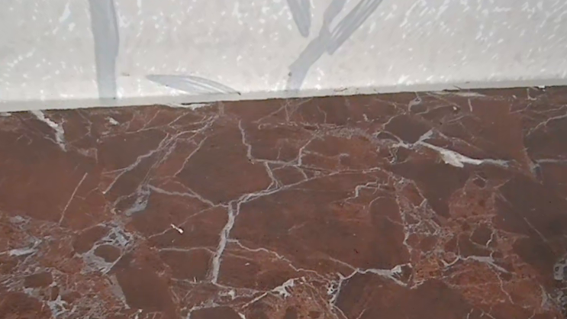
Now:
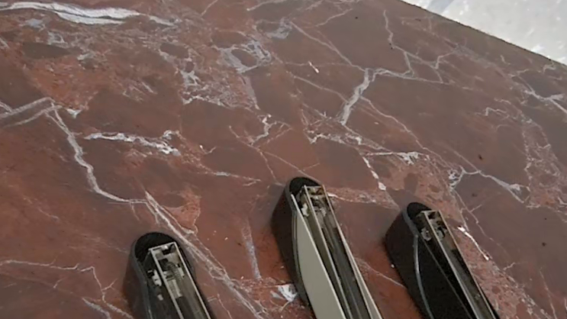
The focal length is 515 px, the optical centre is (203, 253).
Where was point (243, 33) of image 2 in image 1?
[102, 223]
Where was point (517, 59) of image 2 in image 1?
[380, 109]
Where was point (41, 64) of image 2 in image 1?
out of view
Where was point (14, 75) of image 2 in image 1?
out of view
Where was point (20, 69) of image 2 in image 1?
out of view
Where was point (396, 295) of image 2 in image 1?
out of view
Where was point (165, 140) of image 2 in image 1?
out of view
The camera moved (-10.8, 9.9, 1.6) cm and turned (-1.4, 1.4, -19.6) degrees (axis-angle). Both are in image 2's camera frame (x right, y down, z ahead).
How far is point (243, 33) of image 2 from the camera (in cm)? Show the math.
Match in image 1: (102, 223)
Lens distortion: small, but non-square pixels can throw off triangulation
Depth by eye ≈ 39.6 cm
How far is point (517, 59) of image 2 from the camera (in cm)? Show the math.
Match in image 1: (380, 109)
Lens distortion: small, but non-square pixels can throw off triangulation
Depth by eye ≈ 51.8 cm
